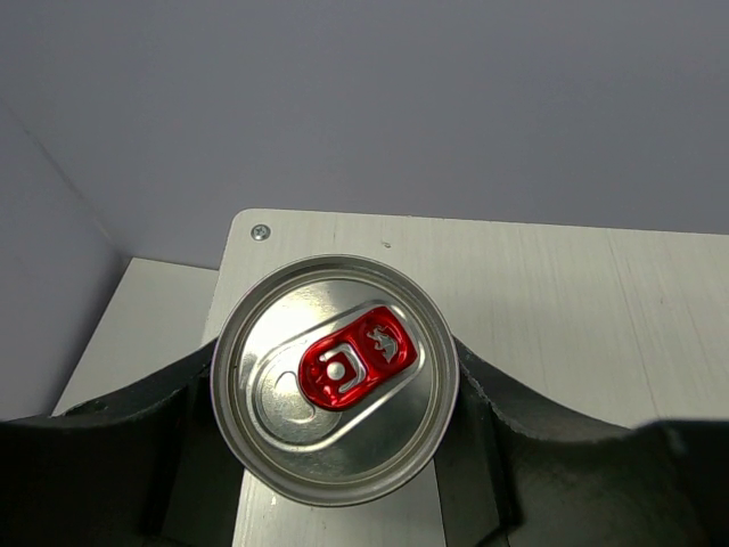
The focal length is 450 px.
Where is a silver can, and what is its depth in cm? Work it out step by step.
Position in the image: (336, 393)
Edges: (278, 490), (389, 268)
Apparent span = sqrt((389 - 278)^2 + (490 - 268)^2) = 248 px
Actual span: about 5.8 cm
Depth = focal length * actual span / apparent span = 450 * 5.8 / 248 = 10.5 cm
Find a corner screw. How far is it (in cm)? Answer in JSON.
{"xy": [261, 231], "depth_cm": 27.9}
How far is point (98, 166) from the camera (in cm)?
51.3
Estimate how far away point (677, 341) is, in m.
0.245
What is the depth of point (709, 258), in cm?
27.4
